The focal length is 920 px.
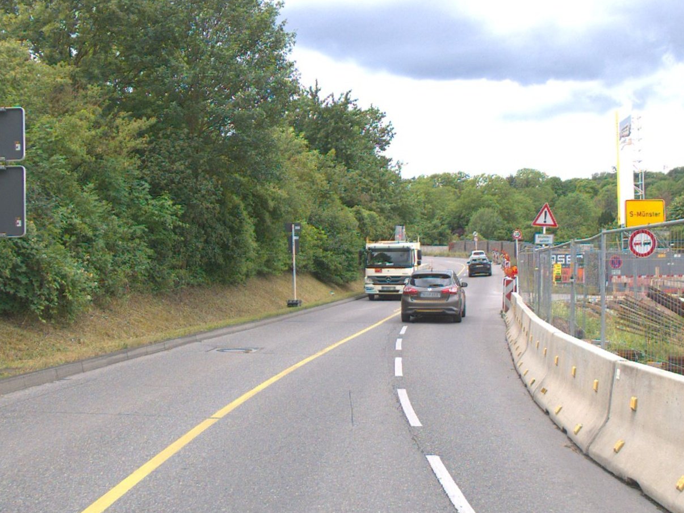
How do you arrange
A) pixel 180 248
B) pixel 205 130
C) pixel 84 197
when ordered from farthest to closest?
pixel 205 130 → pixel 180 248 → pixel 84 197

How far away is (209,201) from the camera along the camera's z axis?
2529 cm

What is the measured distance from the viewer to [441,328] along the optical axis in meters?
24.1

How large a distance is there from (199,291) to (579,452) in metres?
20.8

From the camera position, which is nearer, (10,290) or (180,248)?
(10,290)

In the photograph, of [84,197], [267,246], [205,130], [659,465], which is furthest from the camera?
[267,246]

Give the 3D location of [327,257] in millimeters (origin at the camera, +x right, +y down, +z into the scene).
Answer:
(-734, 65, 46294)

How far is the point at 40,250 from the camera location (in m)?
16.5

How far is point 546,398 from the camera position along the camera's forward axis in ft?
35.4

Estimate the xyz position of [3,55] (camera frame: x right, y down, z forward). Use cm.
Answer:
(-597, -339, 1595)

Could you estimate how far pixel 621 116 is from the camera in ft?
149

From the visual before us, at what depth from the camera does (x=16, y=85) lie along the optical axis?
55.7 ft

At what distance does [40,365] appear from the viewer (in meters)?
12.9

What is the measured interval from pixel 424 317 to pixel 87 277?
13218mm

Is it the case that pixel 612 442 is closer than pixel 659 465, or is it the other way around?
pixel 659 465

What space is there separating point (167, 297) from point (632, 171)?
27968mm

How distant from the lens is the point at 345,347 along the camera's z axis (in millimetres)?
18346

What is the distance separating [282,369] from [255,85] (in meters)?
12.7

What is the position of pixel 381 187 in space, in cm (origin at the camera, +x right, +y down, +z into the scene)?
(273, -455, 6362)

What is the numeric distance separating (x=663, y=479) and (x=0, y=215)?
10.3m

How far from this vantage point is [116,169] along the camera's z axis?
2289cm

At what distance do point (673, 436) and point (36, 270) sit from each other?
12.8m
